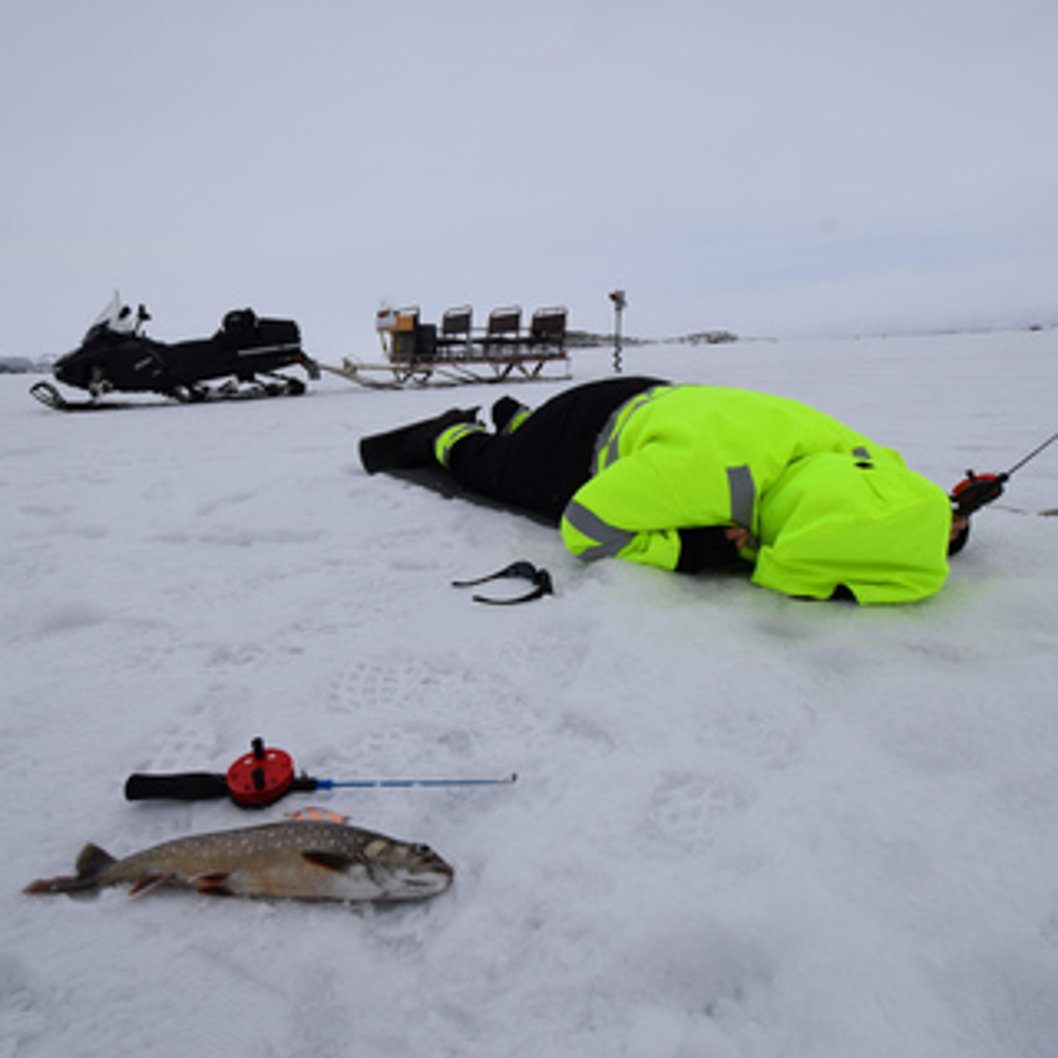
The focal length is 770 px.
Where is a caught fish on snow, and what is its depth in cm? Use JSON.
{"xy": [269, 864], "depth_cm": 84.8}
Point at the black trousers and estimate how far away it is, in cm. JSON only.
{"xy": [543, 447], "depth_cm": 190.3}
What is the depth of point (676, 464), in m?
1.434
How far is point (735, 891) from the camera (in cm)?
85.1
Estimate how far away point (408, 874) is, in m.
0.844
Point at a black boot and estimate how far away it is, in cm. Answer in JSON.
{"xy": [411, 441], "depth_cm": 250.1}
